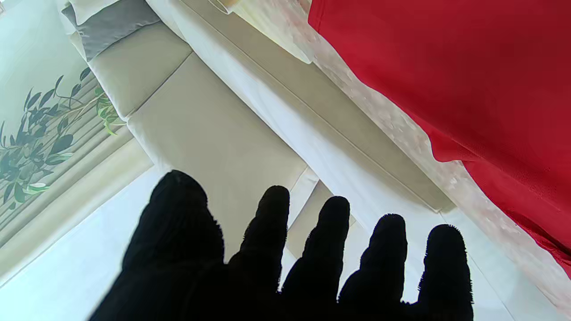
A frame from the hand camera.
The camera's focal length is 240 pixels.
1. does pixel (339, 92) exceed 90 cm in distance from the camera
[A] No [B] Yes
[A] No
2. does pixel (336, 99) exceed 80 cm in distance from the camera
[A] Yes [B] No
[B] No
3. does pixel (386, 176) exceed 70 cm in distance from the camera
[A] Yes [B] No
[B] No
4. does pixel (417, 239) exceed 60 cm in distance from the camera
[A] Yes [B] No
[B] No
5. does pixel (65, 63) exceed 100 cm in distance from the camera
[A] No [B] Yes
[A] No
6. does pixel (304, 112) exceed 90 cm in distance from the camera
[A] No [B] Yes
[A] No
